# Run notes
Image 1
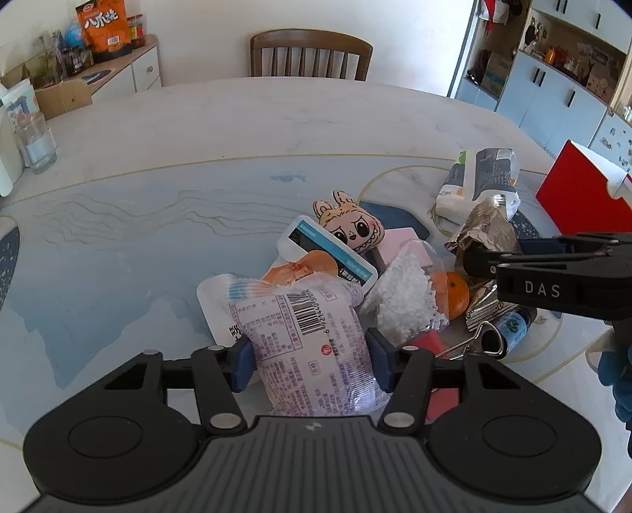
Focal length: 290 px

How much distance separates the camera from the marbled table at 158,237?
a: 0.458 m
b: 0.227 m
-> b
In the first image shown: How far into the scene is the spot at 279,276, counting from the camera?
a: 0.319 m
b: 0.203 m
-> b
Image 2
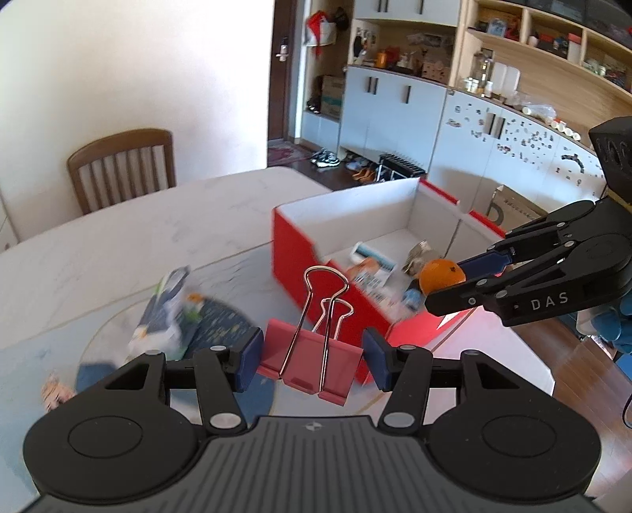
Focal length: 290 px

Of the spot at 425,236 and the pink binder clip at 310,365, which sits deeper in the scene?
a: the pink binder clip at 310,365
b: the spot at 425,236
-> b
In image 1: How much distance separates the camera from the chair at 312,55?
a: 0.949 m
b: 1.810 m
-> a
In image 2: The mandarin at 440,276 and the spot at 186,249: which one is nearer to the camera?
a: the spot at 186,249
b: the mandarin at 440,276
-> b
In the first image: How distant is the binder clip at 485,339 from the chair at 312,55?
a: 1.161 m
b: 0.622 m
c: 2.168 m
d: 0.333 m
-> a
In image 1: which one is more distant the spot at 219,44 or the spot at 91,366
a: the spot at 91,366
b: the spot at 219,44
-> b
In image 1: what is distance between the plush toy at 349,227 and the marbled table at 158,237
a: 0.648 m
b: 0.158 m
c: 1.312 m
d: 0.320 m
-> b
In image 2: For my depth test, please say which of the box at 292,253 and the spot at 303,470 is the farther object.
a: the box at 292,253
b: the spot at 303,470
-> a
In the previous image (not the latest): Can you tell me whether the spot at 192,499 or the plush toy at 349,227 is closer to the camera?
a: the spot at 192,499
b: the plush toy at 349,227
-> a
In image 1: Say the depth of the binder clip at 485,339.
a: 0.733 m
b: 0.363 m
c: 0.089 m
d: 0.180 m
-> d
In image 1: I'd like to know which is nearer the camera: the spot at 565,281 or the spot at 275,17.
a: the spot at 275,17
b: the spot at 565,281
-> b
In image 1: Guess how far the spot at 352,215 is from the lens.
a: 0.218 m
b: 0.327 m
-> a
